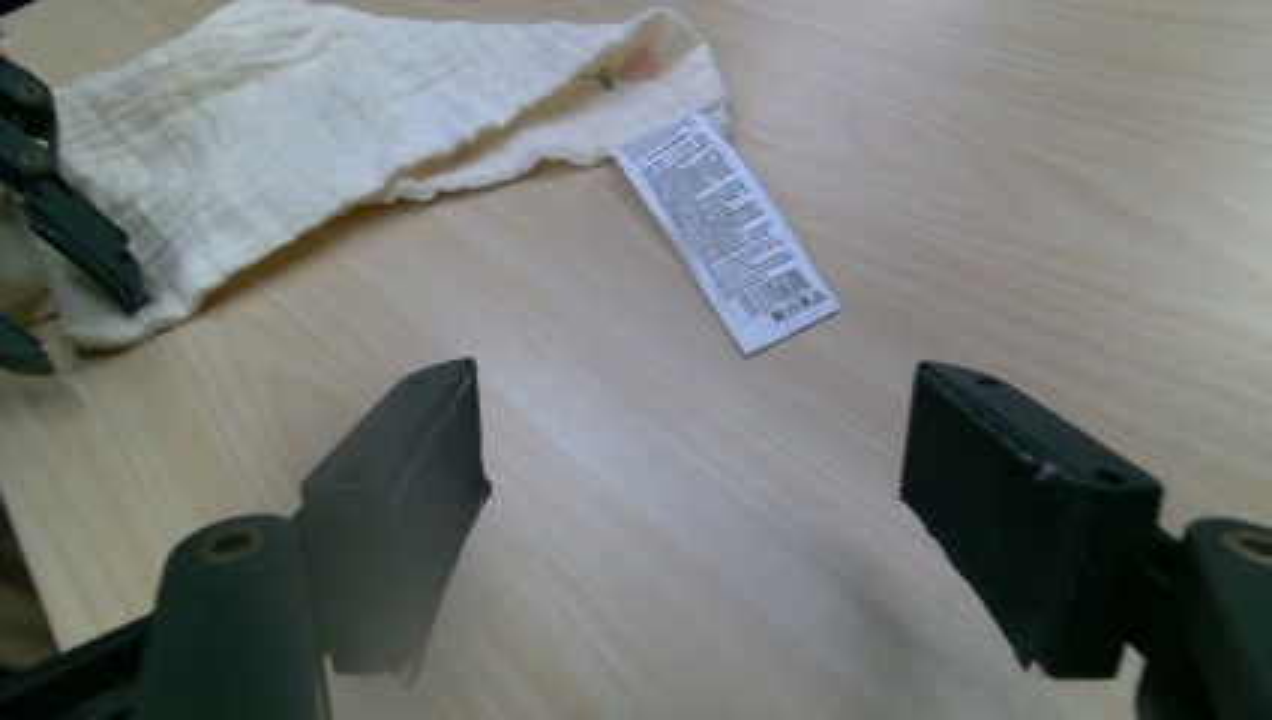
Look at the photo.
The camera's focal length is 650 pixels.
the label_width	3 cm.
the label range from camera	18 cm.
the cloth z-depth	26 cm.
